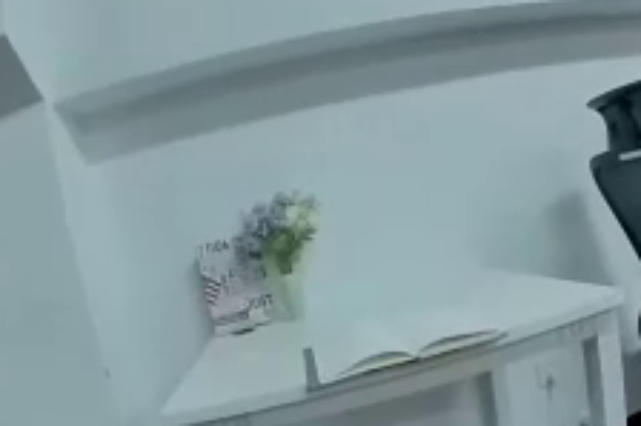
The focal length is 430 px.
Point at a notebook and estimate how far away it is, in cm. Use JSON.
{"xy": [361, 355], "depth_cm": 66.1}
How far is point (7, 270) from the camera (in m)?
1.034
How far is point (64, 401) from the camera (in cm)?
103.1
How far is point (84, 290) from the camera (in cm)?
103.3
